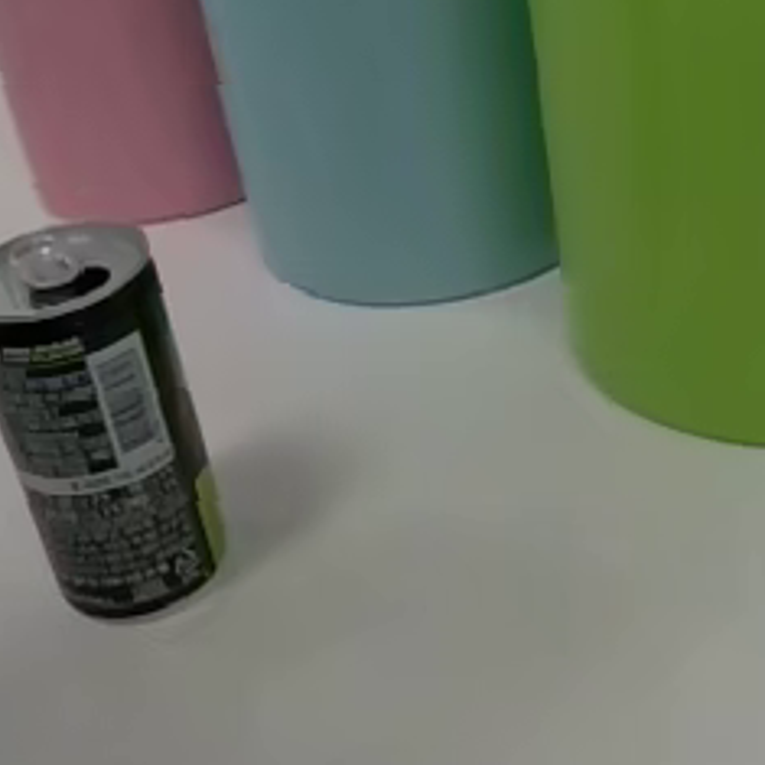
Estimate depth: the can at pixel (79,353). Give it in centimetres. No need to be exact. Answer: 32
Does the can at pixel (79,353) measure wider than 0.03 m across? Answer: Yes.
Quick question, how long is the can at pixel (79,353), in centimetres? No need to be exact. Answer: 11
